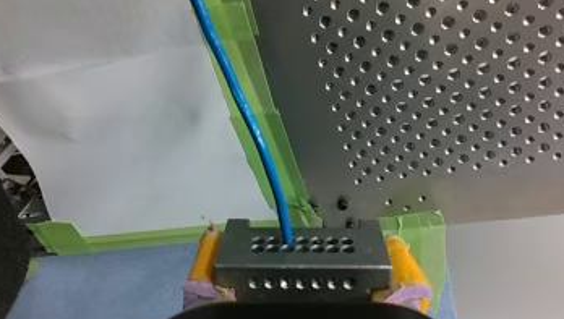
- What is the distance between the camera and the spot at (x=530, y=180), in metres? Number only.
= 0.403
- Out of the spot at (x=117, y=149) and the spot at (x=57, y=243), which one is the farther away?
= spot at (x=57, y=243)
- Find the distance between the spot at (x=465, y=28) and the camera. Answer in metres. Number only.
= 0.331
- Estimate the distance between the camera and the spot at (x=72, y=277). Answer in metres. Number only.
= 0.645
